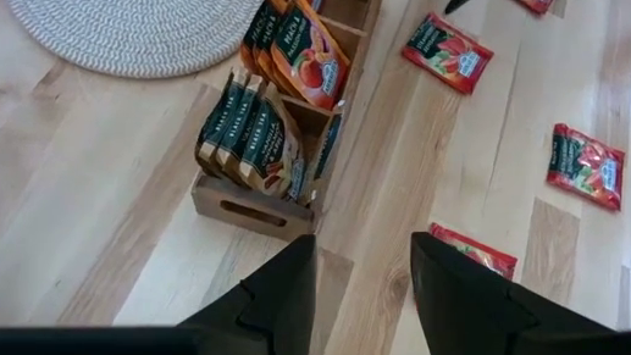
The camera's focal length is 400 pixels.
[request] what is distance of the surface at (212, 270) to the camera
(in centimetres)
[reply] 26.7 centimeters.
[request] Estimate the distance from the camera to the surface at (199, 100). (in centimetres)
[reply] 31.0 centimeters.
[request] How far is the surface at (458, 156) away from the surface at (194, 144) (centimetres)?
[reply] 21.5 centimeters.
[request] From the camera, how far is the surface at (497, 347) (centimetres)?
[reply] 6.1 centimeters.
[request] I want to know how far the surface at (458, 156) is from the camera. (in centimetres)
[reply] 33.5 centimeters.
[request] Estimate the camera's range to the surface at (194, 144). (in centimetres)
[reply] 29.6 centimeters.
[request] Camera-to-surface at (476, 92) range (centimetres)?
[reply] 36.5 centimeters.
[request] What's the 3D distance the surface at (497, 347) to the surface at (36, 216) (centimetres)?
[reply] 28.8 centimeters.
